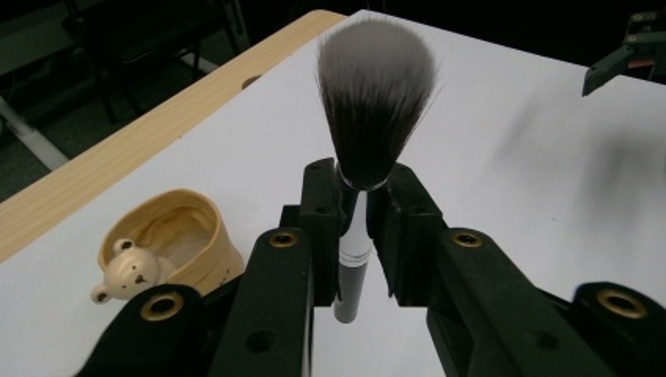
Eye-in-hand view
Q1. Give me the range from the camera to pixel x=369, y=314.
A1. 25.7 centimeters

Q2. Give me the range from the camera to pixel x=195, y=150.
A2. 37.4 centimeters

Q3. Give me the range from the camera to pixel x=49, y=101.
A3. 149.6 centimeters

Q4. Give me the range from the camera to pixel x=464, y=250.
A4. 7.1 centimeters

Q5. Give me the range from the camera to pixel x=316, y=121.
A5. 40.1 centimeters

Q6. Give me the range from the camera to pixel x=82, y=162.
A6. 39.5 centimeters

